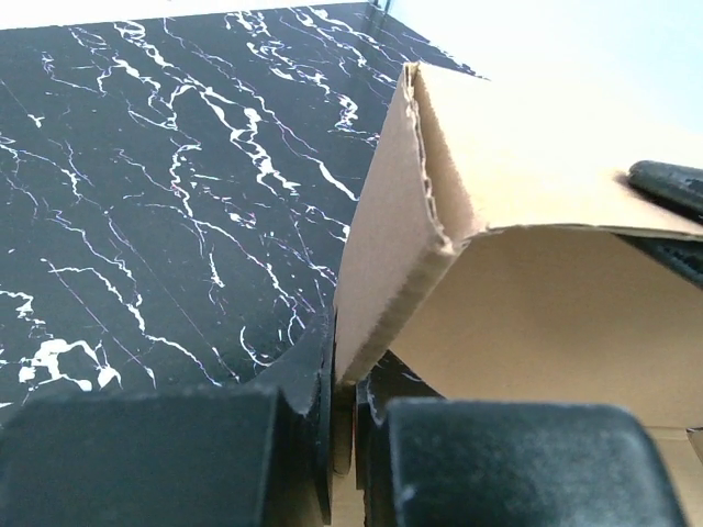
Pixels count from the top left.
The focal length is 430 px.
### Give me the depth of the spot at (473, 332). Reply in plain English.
The z-distance from the camera to the spot at (473, 332) is 17.1 cm.

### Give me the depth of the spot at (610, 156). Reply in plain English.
The z-distance from the camera to the spot at (610, 156) is 9.0 cm.

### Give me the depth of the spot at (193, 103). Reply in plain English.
The z-distance from the camera to the spot at (193, 103) is 36.7 cm.

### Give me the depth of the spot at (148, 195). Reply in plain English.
The z-distance from the camera to the spot at (148, 195) is 28.8 cm.

